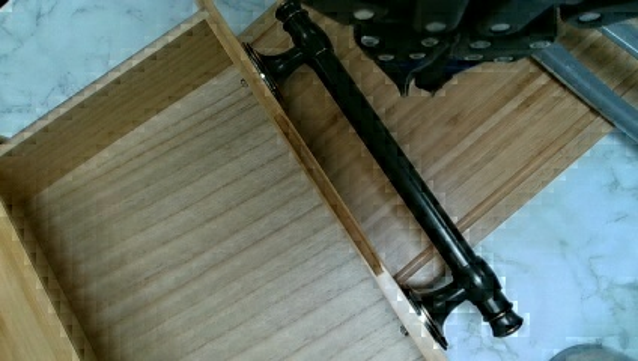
Give me the range from the camera to the drawer @ (x=188, y=226).
0.430 m

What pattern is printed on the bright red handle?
The handle isn't red; it's black and has no printed pattern.

How far into the scene is the spot at (x=587, y=247), counting from the camera?
0.403 m

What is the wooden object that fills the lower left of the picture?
an open drawer

Which is closer to the camera if you compare the cutting board @ (x=482, y=136) and the handle @ (x=391, y=172)?
The handle

How far from the camera would you say the spot at (x=360, y=164) is?
0.428 m

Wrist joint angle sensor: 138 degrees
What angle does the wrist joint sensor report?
138 degrees

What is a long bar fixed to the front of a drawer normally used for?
pulling the drawer open or closed

